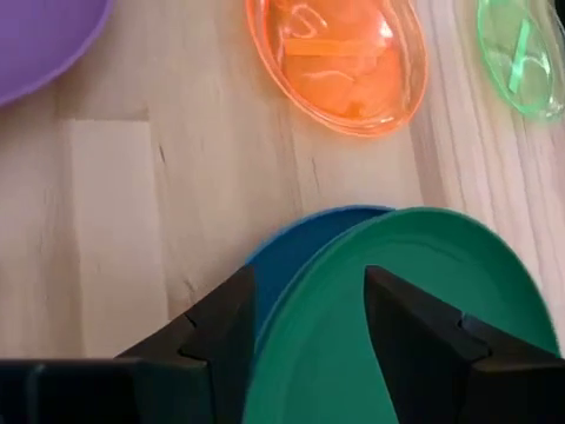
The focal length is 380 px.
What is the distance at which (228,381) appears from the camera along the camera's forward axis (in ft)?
0.23

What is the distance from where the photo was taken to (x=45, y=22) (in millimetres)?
198

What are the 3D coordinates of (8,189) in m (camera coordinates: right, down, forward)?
(-0.134, -0.011, 0.184)

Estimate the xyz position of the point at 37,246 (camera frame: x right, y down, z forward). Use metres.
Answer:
(-0.121, 0.017, 0.186)

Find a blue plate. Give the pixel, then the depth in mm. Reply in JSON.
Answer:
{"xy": [306, 236], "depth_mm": 242}

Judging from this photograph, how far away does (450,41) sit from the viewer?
0.35 meters

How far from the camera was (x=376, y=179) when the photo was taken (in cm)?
29.3

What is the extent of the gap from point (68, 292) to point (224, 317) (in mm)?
154

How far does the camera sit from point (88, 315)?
0.631 feet

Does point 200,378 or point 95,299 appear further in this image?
point 95,299

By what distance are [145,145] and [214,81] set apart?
0.204 ft

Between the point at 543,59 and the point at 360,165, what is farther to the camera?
the point at 543,59

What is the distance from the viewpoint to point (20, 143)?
189mm

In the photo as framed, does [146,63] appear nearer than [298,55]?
Yes

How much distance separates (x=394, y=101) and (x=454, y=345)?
11.01 inches

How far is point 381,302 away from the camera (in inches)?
3.65

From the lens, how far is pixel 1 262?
17.9cm

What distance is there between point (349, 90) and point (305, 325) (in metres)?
0.18
